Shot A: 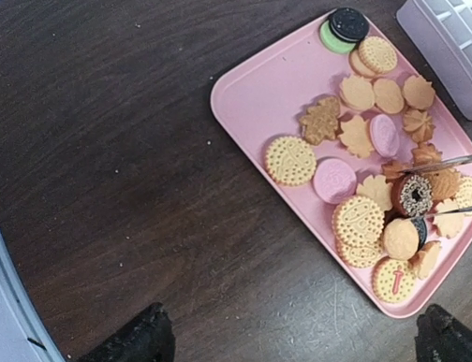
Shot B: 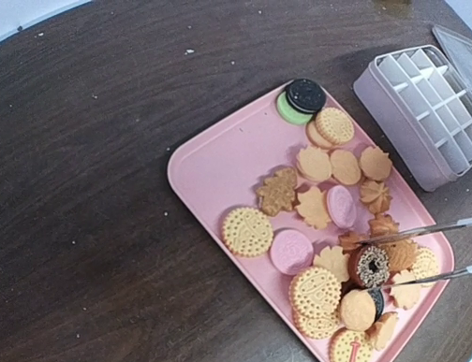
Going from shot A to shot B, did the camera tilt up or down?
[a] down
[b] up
b
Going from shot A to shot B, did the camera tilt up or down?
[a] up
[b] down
a
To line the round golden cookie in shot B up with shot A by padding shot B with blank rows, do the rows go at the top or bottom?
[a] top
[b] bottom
b
